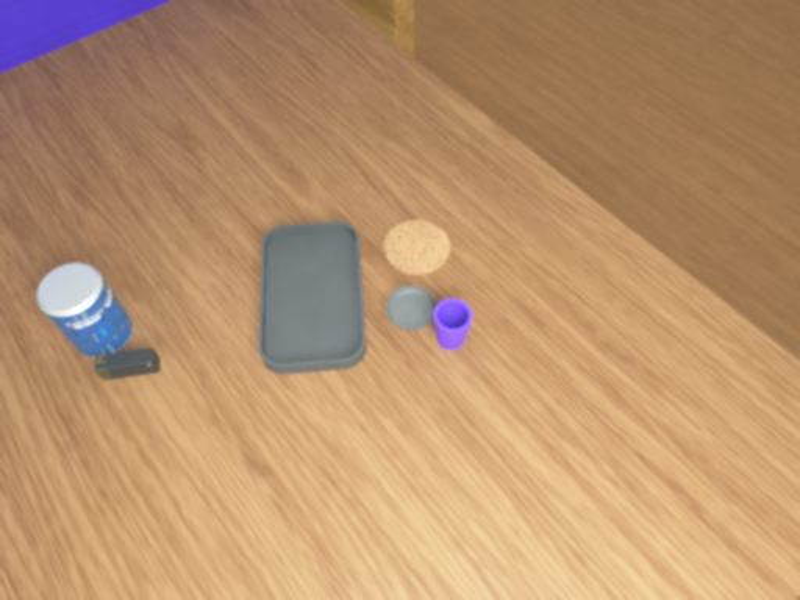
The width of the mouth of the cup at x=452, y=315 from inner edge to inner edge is 4cm.
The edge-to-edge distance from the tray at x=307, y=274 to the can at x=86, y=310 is 17cm.
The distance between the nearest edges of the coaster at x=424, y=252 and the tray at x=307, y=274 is 3cm.
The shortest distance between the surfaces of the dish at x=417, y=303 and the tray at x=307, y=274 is 3cm.
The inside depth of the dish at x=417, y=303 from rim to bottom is 1cm.
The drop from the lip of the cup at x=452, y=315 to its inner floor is 5cm.
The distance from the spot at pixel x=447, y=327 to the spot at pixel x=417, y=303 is 5cm.
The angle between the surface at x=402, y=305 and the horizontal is 2 deg.
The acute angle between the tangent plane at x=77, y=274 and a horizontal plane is 0 deg.
